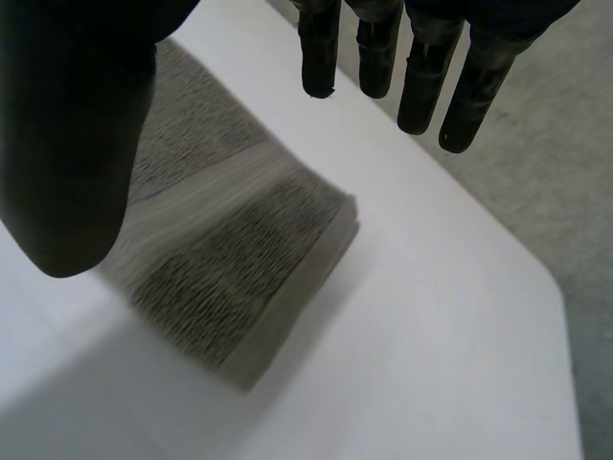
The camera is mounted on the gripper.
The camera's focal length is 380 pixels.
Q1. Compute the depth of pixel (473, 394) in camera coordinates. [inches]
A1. 11.1 in

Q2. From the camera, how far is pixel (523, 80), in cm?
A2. 49.3 cm

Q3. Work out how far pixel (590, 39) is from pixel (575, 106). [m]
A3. 0.076 m

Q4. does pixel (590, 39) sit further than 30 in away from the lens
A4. no

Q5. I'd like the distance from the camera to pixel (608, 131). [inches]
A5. 18.5 in

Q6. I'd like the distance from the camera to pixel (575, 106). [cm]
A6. 47.6 cm

